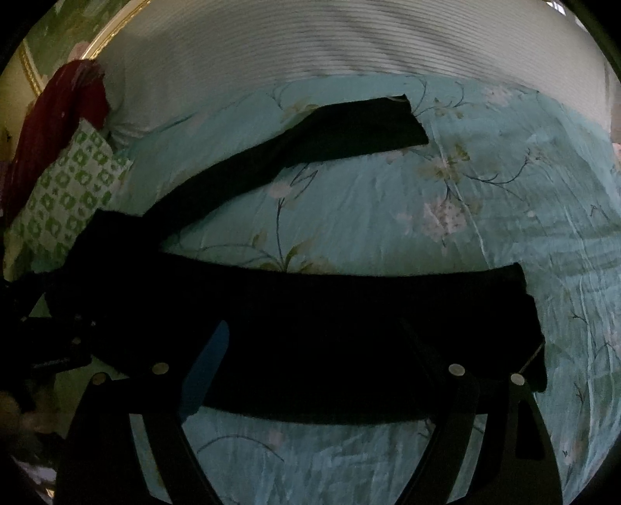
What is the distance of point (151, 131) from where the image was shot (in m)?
0.451

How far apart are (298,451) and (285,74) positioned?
0.527 metres

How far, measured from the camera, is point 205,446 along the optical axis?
0.158 meters

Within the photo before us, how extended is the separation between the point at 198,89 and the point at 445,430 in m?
0.576

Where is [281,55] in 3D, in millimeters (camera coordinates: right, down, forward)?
(-49, -358, 314)

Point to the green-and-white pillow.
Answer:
[66,194]

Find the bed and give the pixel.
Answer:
(485, 194)

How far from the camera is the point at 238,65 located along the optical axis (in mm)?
330

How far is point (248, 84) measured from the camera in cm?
36.2

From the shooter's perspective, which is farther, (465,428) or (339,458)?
(339,458)

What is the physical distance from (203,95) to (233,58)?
105 mm

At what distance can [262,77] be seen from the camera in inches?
13.79

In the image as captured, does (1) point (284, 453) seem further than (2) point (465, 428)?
Yes

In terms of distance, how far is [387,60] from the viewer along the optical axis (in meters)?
0.295

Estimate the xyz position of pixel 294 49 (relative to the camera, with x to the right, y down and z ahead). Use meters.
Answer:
(-0.025, -0.365, 0.306)

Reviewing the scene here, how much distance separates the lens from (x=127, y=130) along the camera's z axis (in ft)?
1.454

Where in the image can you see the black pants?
(311, 311)

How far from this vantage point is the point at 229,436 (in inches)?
6.25

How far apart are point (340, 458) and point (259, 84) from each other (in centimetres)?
54.5

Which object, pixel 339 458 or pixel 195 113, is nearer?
pixel 339 458
